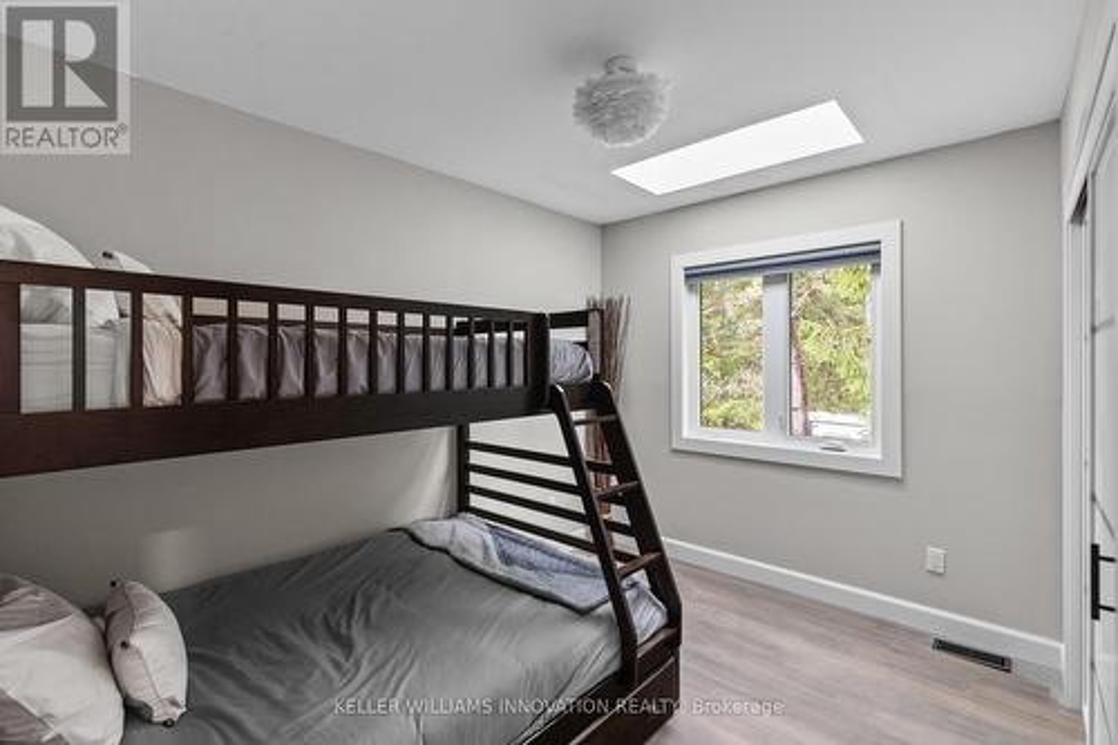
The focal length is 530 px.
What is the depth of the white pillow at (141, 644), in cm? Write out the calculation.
Endpoints: (130, 580), (166, 725)
True span ≈ 36.9 cm
Span in the image = √((166 - 130)² + (725 - 580)²) = 149 px
Distance from the camera = focal length × true span / span in the image = 530 × 36.9 / 149 = 131.3 cm
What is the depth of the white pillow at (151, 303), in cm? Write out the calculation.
Endpoints: (105, 250), (177, 326)
True span ≈ 27.9 cm
Span in the image = √((177 - 105)² + (326 - 250)²) = 105 px
Distance from the camera = focal length × true span / span in the image = 530 × 27.9 / 105 = 140.8 cm
